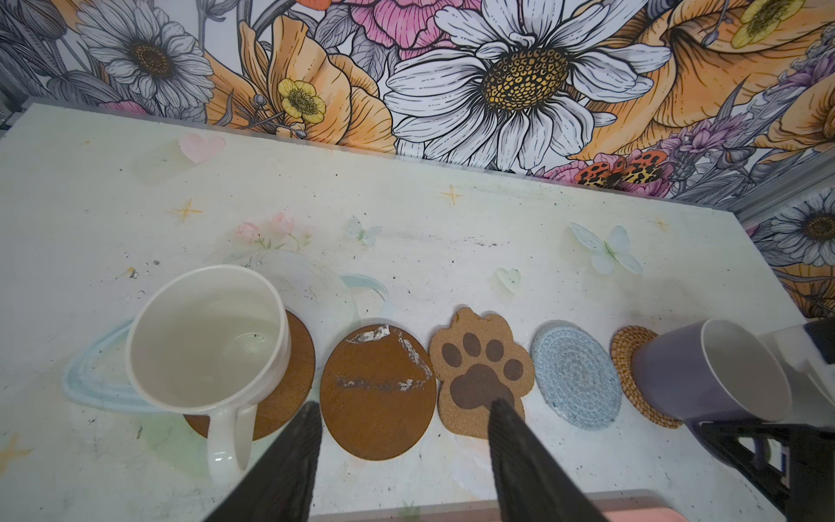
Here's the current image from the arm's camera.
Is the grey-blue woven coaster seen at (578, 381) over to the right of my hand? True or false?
true

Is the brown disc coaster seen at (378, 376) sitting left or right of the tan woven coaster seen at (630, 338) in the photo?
left

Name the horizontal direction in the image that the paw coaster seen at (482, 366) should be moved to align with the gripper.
left

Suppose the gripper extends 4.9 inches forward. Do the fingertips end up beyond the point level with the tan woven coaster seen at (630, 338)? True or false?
false

